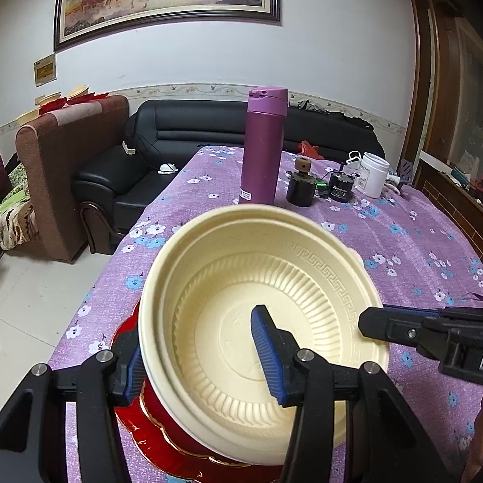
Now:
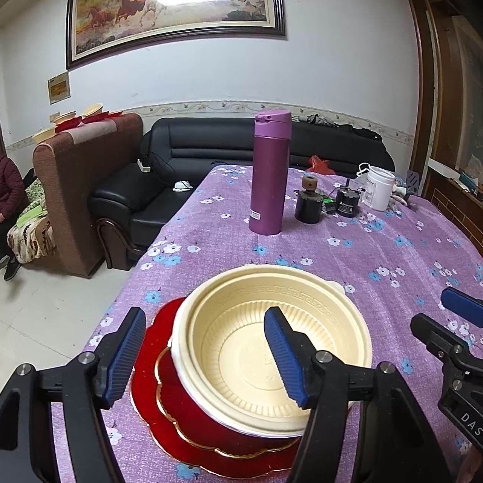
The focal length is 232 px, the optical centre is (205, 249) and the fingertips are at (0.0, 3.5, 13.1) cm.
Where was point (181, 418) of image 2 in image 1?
[167, 422]
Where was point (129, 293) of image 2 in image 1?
[108, 278]
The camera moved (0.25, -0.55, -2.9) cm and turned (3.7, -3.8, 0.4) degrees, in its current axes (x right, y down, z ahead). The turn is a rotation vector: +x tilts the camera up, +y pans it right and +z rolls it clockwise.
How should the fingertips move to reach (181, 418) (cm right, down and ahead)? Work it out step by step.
Same point in image 1: (167, 422)
Lens distortion: large, but it has little effect on this depth
Without the rotation = (167, 422) rotated by (-3.7, 3.8, -0.4) degrees = (182, 445)
Disparity in y = 445 − 418 = 27 px
Pixels from centre = 445 − 249 = 196 px
Depth = (focal length × move down − pixels from centre × move ahead) / disparity = (232 × (-0.55) − 196 × (-2.9)) / 27 = (-127.6 − (-568.4)) / 27 = 440.8 / 27 = 16.3 cm
Right of the camera ≈ -2.1 cm
Down from the camera ≈ 14.8 cm
From the fingertips = (right, down, depth) − fingertips = (-2.1, 14.8, 16.3) − (0.0, 3.5, 13.1) = (-2.1, 11.3, 3.2) cm
Would the fingertips close on that exact spot? no
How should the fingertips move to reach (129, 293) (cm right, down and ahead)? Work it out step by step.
Same point in image 1: (108, 278)
Lens distortion: small
Without the rotation = (108, 278) rotated by (-3.7, 3.8, -0.4) degrees = (125, 293)
Disparity in x = 125 − 129 = -4 px, too small to triangulate
Estimated depth ≈ 30.6 cm
Right of the camera ≈ -10.6 cm
Down from the camera ≈ 6.0 cm
From the fingertips = (right, down, depth) − fingertips = (-10.6, 6.0, 30.6) − (0.0, 3.5, 13.1) = (-10.6, 2.5, 17.5) cm
Would the fingertips close on that exact spot? no
